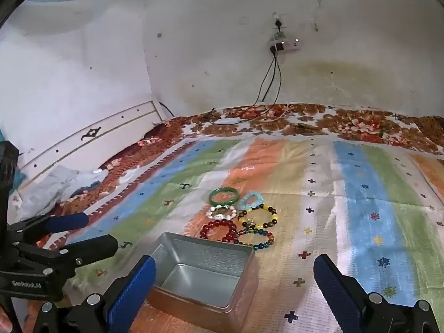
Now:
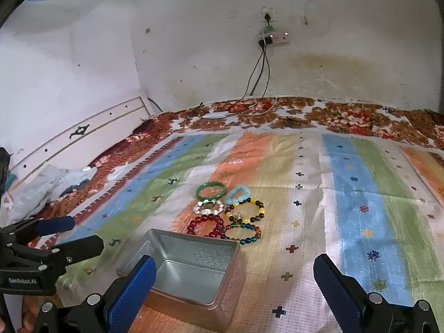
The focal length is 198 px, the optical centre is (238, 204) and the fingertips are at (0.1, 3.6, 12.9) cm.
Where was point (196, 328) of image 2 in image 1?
[208, 332]
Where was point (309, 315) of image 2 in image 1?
[321, 321]
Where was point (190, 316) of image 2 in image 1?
[202, 319]
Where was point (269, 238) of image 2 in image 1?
[282, 244]
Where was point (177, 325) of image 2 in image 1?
[189, 328]
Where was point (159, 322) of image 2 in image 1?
[171, 325]
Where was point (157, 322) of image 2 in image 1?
[168, 325]
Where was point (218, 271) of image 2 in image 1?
[232, 276]
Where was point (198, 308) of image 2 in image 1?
[211, 312]
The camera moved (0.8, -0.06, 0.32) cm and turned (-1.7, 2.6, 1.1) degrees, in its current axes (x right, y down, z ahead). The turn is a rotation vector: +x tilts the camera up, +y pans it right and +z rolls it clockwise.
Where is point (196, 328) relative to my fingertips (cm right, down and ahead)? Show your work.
In image 1: (208, 332)
Lens distortion: too large to triangulate
Depth: about 20.4 cm
Right of the camera: about -5.1 cm
Down from the camera: about 15.2 cm
Offset = (right, down, depth) - fingertips = (-5.1, 15.2, 20.4) - (0.1, 3.6, 12.9) = (-5.2, 11.6, 7.5) cm
Between the fingers? no
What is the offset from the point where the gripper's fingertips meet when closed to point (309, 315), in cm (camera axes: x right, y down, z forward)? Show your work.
In image 1: (321, 321)
Lens distortion: too large to triangulate
Depth: about 19.8 cm
Right of the camera: about 8.6 cm
Down from the camera: about 13.3 cm
Offset = (right, down, depth) - fingertips = (8.6, 13.3, 19.8) - (0.1, 3.6, 12.9) = (8.5, 9.7, 6.9) cm
Between the fingers? no
